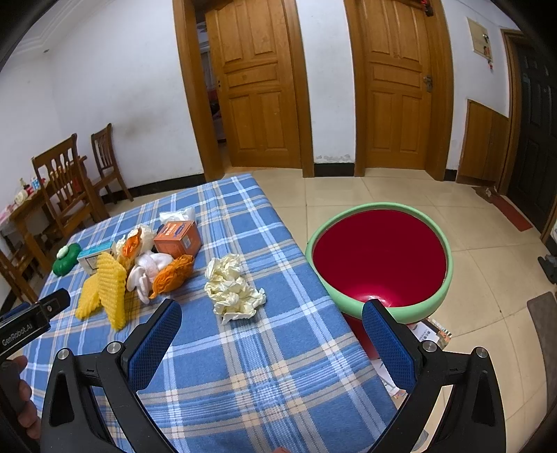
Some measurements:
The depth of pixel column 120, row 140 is 1.626 metres.
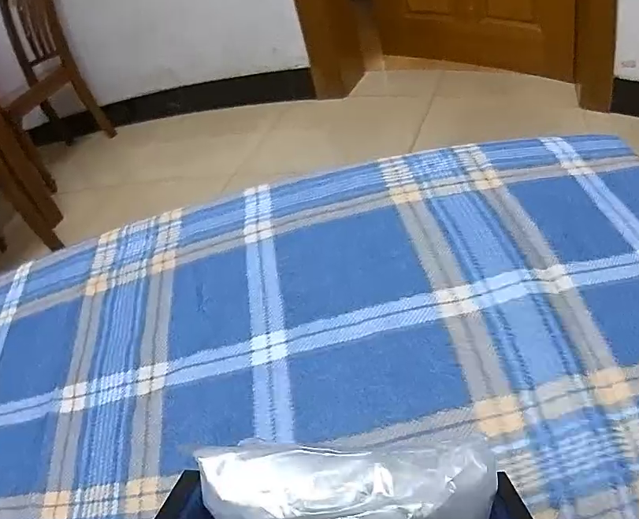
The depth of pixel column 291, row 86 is 1.697 metres.
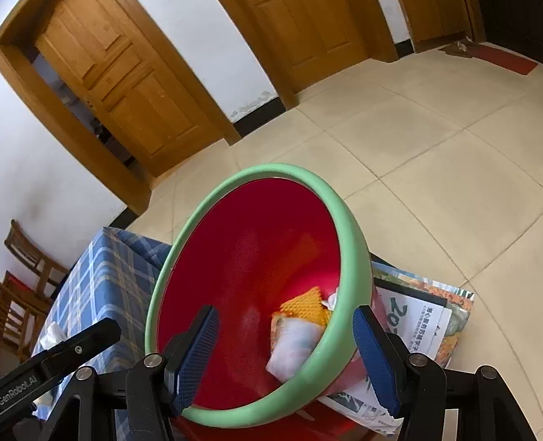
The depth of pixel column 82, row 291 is 0.314 metres.
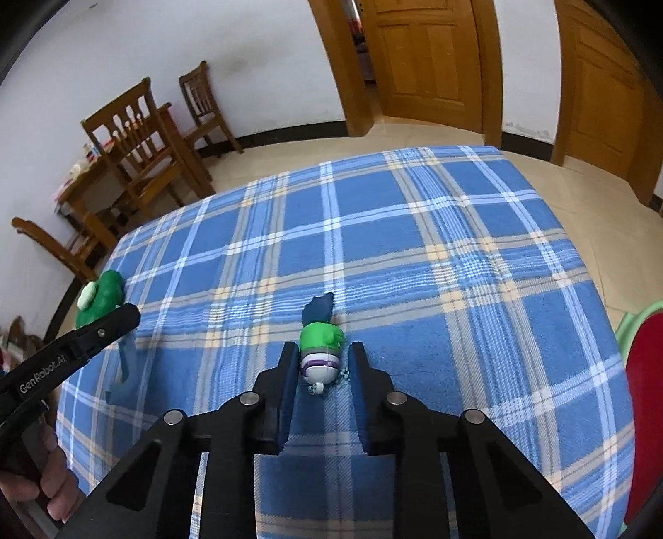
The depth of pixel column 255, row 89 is 1.404 metres.
